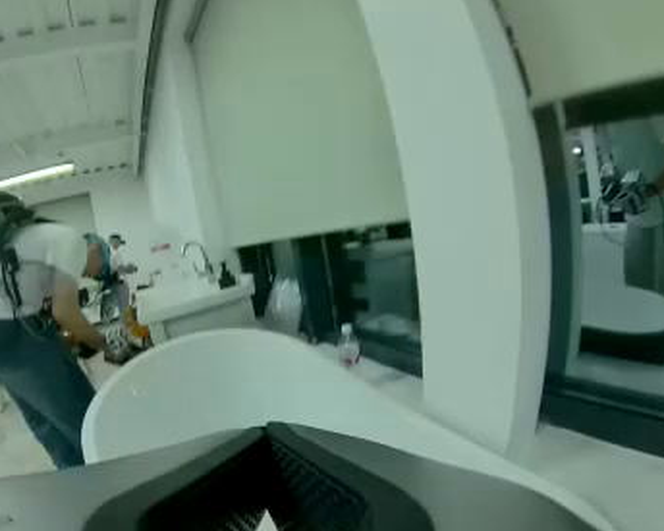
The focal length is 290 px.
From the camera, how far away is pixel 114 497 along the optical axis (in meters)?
0.044

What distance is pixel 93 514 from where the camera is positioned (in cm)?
3.6

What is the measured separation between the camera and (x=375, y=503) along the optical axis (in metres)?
0.054

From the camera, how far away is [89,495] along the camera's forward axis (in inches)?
1.61
